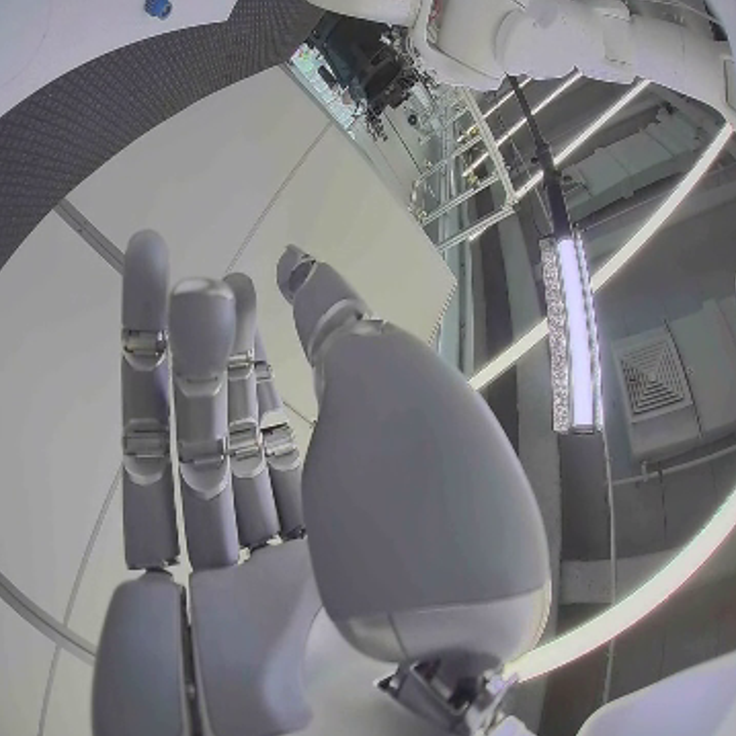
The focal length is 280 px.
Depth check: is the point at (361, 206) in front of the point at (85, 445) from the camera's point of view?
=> No.
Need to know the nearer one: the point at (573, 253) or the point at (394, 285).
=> The point at (573, 253).
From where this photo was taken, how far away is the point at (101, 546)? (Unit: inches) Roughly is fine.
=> 24 in.
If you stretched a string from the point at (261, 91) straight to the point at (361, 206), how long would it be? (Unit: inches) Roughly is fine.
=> 24 in.
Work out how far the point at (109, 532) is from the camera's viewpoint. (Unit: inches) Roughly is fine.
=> 25 in.
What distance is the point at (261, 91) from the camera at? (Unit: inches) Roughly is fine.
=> 35 in.
